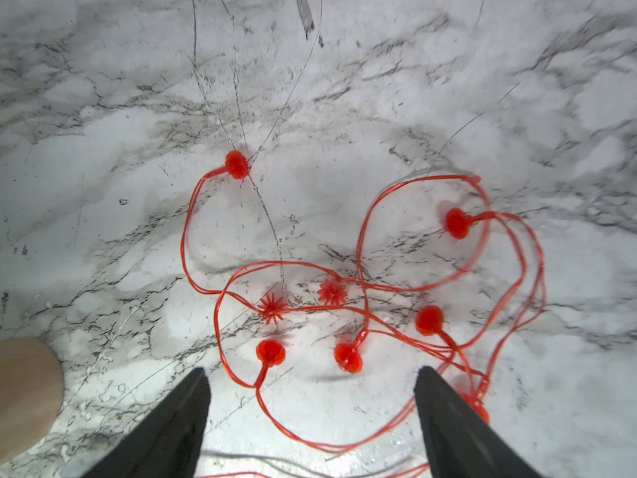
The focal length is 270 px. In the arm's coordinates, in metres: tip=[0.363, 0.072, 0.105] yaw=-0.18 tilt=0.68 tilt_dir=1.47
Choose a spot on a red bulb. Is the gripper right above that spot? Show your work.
Red bulb: at (238, 167)
Spot straight below the gripper: (322, 343)
Gap right in the picture ~ -0.063 m
Gap up in the picture ~ 0.117 m
Picture right, in the arm's axes = (cos(yaw), sin(yaw)) = (cos(-0.18), sin(-0.18)) = (0.984, -0.179)
Picture up, in the arm's axes = (-sin(yaw), cos(yaw)) = (0.179, 0.984)
Move = gap right * picture right + gap up * picture up = -0.063 * (0.984, -0.179) + 0.117 * (0.179, 0.984) = (-0.041, 0.126) m
Goal = tip + move = (0.363, 0.072) + (-0.041, 0.126) = (0.322, 0.198) m
Length of the move = sqrt((-0.041)**2 + 0.126**2) = 0.133 m
Lined up (within 0.02 m)? 0.133 >= 0.02, so no
